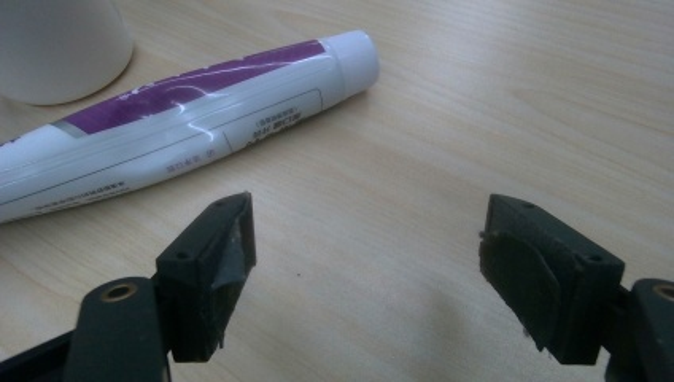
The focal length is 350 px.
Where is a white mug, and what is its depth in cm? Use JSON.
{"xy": [65, 43], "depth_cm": 15.4}
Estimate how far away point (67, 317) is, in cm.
12.1
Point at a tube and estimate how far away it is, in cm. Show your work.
Location: (188, 118)
Opposite edges: (169, 78), (198, 166)
Size in the image = √((198 − 169)² + (166 − 78)²) = 93 px
Actual size ≈ 3.6 cm
Depth = focal length × actual size ÷ size in the image = 350 × 3.6 ÷ 93 = 13.5 cm
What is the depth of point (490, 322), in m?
0.12
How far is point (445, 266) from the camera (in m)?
0.13
